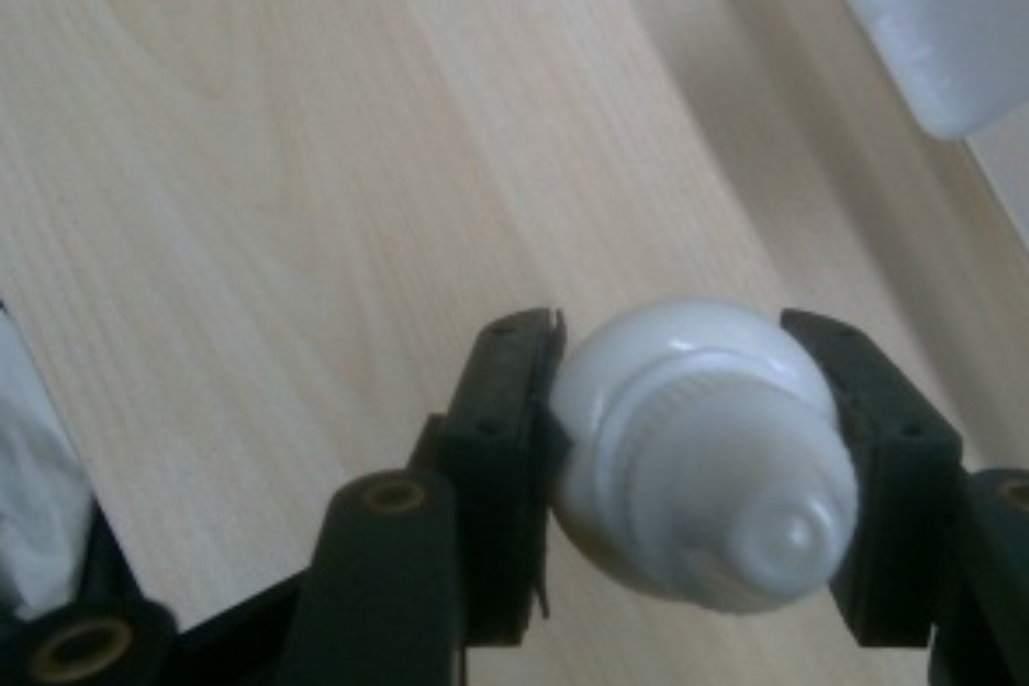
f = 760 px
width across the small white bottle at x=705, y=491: 3 centimetres
